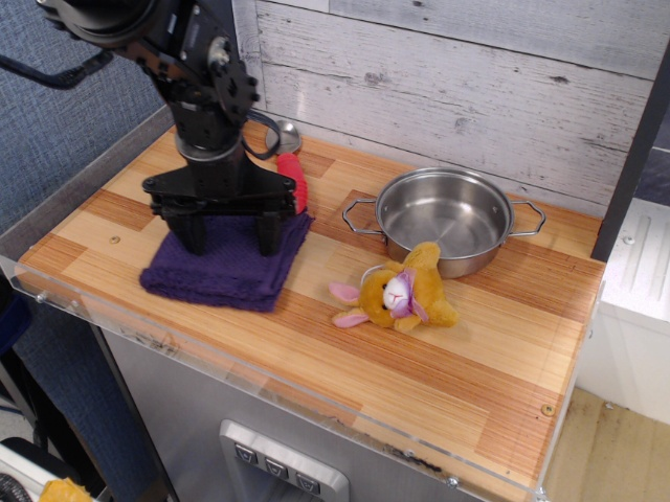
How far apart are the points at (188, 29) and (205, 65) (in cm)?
2.6
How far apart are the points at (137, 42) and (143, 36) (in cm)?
0.4
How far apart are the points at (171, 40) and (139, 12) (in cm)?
4.4
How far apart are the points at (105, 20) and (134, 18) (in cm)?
1.1
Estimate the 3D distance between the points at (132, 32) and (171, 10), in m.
0.032
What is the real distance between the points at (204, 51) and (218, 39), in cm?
1.5
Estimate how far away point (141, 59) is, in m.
0.306
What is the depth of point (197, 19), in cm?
30.6
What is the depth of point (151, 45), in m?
0.289
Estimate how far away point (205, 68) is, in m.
0.327
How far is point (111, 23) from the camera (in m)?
0.254
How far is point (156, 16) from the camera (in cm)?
28.4
